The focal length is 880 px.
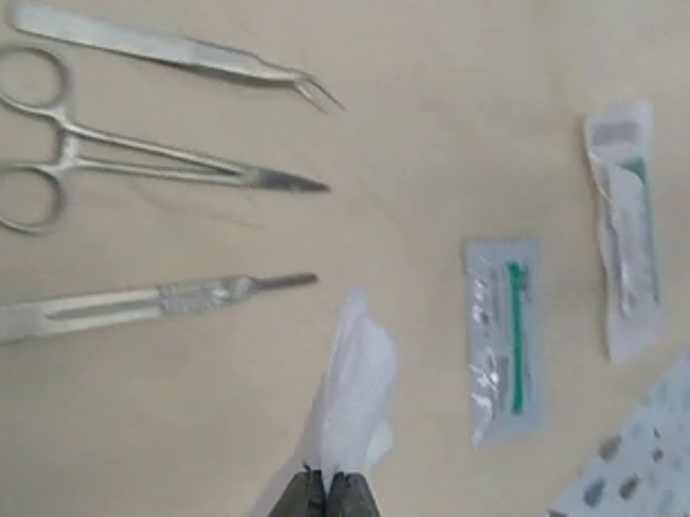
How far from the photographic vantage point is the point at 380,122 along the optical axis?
14.13 inches

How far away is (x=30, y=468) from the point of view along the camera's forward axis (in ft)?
0.887

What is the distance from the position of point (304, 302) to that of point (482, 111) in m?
0.128

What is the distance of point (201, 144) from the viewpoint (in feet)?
1.016

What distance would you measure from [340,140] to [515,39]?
0.381 ft

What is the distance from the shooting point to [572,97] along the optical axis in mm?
435

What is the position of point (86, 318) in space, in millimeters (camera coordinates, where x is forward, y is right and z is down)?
(282, -82, 19)

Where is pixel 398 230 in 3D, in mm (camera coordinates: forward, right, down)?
(364, 22, -11)

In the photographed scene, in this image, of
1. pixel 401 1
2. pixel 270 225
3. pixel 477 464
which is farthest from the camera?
pixel 477 464

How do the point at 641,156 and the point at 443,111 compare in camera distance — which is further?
the point at 641,156

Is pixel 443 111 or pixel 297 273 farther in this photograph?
pixel 443 111

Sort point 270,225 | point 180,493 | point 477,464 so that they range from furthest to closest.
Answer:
point 477,464
point 270,225
point 180,493

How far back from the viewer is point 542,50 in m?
0.421

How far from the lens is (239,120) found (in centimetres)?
31.9

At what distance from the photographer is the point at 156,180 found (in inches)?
11.77

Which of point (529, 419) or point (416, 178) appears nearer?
point (416, 178)

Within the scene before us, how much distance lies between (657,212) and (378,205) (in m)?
0.196

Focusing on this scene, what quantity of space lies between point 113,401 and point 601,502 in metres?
0.285

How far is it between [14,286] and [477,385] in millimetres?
207

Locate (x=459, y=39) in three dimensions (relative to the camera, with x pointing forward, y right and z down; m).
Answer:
(0.387, 0.050, -0.094)

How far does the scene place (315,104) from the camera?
1.114 ft

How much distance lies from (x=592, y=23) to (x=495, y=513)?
0.809ft

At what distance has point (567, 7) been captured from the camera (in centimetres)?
43.2
